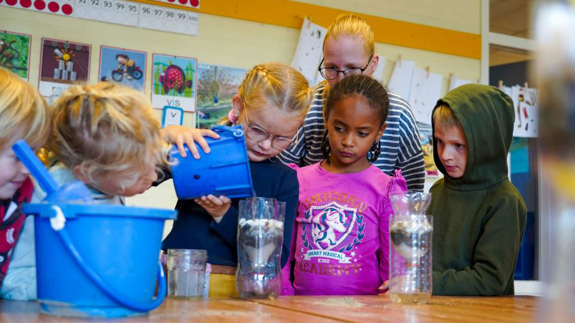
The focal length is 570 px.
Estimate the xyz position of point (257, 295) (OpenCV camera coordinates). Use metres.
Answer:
(-0.06, 0.26, 1.10)

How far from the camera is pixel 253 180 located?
1445mm

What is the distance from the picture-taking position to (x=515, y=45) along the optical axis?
434cm

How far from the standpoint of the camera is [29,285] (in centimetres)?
103

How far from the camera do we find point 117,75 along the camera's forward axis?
120 inches

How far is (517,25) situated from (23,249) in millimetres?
4660

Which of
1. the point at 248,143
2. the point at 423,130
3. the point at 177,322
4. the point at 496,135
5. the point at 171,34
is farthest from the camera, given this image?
the point at 423,130

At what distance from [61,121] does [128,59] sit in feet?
7.39

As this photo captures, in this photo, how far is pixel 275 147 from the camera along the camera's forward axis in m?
1.40

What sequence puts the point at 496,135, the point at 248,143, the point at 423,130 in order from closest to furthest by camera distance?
the point at 248,143 → the point at 496,135 → the point at 423,130

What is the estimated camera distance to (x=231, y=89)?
130 inches

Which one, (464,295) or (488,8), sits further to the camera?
(488,8)

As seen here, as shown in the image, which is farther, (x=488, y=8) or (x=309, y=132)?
(x=488, y=8)

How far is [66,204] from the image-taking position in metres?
0.72

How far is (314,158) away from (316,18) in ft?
6.03

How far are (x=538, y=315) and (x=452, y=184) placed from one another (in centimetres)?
153

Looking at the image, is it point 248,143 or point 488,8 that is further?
point 488,8

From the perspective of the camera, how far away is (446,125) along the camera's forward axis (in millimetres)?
1753

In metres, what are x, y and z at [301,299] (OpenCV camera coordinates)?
(0.03, 0.27, 1.11)

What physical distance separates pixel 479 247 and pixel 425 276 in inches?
20.8

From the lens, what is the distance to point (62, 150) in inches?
37.3

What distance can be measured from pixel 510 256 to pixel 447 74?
2.69 m

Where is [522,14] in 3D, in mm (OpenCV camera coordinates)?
(1912, -1199, 4668)
